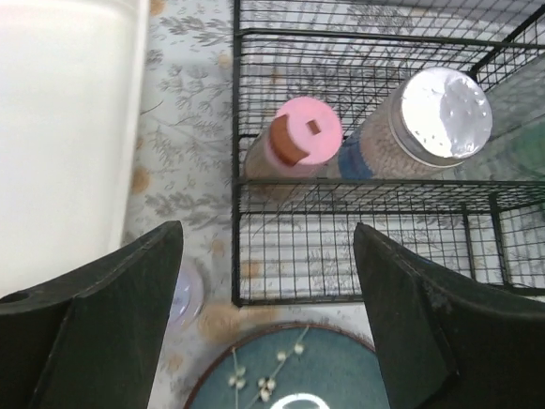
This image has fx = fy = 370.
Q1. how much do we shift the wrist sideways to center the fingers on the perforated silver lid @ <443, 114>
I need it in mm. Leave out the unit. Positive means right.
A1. +97

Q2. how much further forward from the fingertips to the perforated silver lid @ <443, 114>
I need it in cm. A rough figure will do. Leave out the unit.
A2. 8

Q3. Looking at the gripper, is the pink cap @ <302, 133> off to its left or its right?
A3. right

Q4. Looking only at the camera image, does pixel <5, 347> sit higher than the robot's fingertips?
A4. No.

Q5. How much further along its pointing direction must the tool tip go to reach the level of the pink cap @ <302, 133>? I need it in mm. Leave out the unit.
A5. 95

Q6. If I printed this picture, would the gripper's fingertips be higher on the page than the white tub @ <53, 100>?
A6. No.

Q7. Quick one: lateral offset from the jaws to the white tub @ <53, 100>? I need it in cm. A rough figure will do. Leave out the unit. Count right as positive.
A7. -22

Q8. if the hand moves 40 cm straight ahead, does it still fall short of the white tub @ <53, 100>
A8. No.

